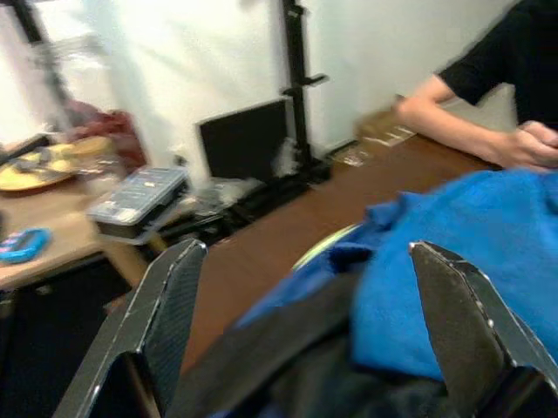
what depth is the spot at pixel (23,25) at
About 81.7 centimeters from the camera.

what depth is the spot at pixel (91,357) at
About 6.5 centimeters from the camera.

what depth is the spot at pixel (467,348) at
About 7.9 centimeters from the camera.

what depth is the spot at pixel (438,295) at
About 9.4 centimeters from the camera.

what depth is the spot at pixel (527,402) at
About 6.6 centimeters from the camera.

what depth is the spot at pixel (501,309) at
About 7.4 centimeters from the camera.

